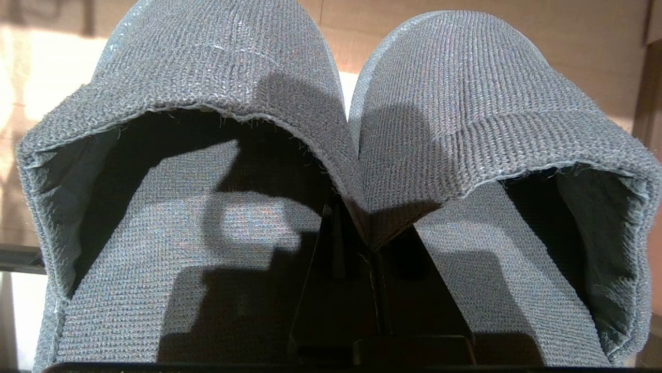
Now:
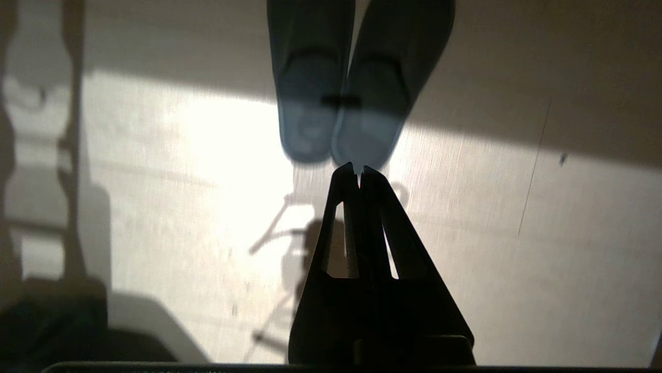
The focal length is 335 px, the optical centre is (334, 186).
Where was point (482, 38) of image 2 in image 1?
out of view
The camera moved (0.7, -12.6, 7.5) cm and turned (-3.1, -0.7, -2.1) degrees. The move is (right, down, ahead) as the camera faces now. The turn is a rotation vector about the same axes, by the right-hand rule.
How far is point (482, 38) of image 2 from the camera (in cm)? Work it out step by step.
Match in image 1: out of view, so can't triangulate
Depth by eye ≈ 43.5 cm
